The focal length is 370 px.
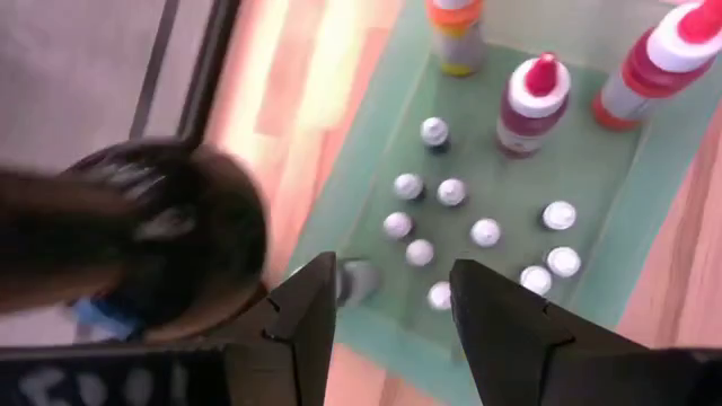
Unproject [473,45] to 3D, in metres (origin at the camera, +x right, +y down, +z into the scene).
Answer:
(0.074, -0.109, 0.247)

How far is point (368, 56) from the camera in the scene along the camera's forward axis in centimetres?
31.5

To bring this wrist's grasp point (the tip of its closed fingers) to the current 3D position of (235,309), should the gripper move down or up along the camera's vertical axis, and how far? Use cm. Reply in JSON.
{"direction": "down", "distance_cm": 4.6}

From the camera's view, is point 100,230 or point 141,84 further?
point 141,84

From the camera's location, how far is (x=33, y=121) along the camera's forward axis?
1731 mm

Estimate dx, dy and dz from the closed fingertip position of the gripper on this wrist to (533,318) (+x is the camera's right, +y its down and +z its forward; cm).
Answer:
(2.2, 0.2, -4.1)

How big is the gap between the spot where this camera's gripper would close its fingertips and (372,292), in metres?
0.18

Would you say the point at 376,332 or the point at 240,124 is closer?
the point at 376,332

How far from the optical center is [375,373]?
0.924ft

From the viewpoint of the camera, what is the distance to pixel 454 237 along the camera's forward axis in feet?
0.91

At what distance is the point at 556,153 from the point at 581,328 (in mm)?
230

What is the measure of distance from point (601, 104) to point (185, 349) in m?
0.28

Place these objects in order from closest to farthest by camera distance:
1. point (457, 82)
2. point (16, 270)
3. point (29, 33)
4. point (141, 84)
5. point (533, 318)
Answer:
point (533, 318), point (16, 270), point (457, 82), point (141, 84), point (29, 33)

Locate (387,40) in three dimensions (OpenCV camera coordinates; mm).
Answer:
(20, -143, 312)

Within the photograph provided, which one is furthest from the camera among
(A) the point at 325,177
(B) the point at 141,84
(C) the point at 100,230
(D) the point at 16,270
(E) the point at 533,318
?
(B) the point at 141,84

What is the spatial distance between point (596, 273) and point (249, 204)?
0.23m

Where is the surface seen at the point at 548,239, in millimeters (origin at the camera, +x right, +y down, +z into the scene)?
(131, 24, 258)

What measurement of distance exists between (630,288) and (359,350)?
0.20 meters

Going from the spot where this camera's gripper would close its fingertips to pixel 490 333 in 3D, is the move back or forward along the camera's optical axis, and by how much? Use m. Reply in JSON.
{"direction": "back", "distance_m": 0.028}

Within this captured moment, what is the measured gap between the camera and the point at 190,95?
34.6cm

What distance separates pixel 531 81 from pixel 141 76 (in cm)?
180.4

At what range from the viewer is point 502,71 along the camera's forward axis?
0.28 metres

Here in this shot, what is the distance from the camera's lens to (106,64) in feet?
5.34

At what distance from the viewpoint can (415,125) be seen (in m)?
0.29

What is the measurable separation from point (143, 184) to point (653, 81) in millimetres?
258

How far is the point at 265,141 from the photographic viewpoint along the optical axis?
335mm
